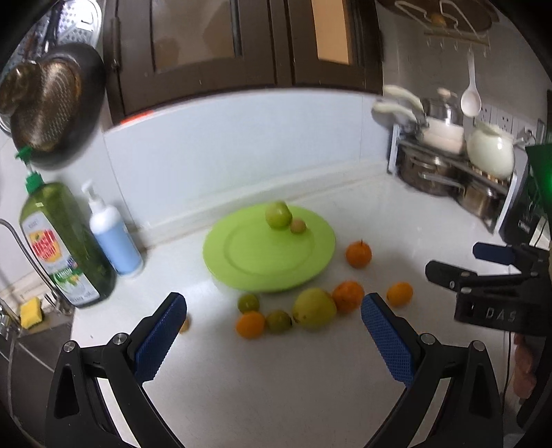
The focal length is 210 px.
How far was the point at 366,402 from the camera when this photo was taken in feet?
0.502

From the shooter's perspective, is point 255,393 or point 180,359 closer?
point 255,393

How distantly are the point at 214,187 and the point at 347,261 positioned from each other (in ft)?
0.943

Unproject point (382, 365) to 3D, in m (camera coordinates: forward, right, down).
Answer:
(0.184, 0.124, 0.150)

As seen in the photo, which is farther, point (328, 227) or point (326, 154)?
point (326, 154)

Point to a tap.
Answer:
[21,248]

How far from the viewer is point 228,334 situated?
239mm

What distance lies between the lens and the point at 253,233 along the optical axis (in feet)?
1.281

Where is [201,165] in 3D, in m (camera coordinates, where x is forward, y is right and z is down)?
(0.373, -0.136, -0.130)

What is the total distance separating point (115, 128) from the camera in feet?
0.841

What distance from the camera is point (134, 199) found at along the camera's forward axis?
0.339 meters

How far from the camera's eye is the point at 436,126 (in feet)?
1.279

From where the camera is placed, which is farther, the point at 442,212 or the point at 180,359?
the point at 442,212

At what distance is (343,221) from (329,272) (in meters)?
0.145

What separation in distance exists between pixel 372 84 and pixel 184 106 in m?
0.568

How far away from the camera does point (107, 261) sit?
303mm

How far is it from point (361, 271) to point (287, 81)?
442mm

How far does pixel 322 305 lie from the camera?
21.7cm
